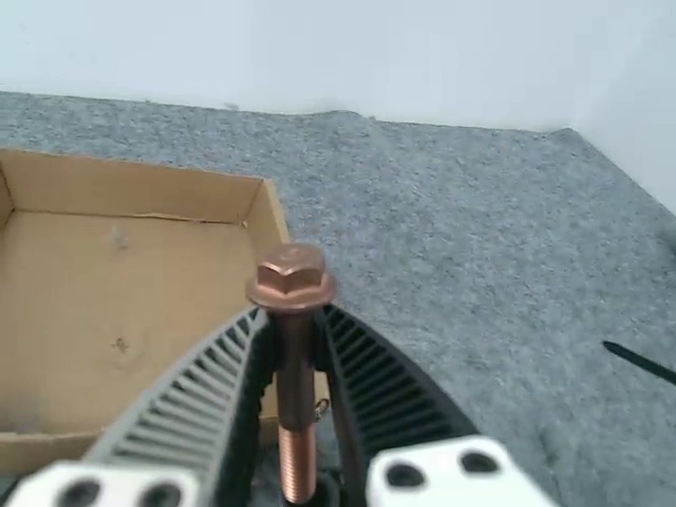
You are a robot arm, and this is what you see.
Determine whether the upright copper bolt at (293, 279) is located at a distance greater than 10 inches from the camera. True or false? false
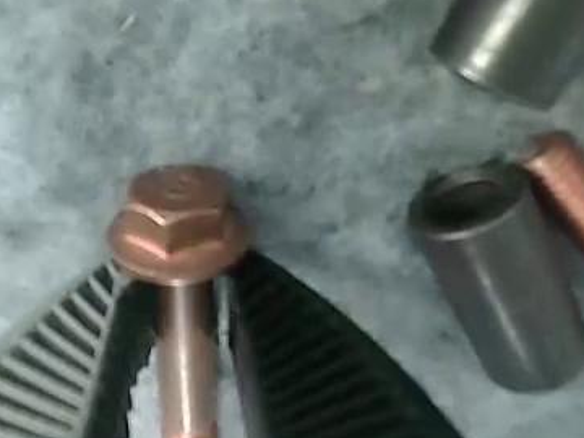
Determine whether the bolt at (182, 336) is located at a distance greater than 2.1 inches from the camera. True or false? true
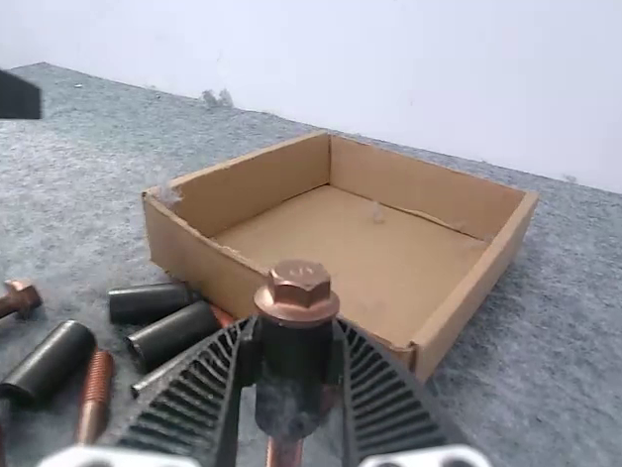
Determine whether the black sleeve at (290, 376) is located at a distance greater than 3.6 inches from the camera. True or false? true
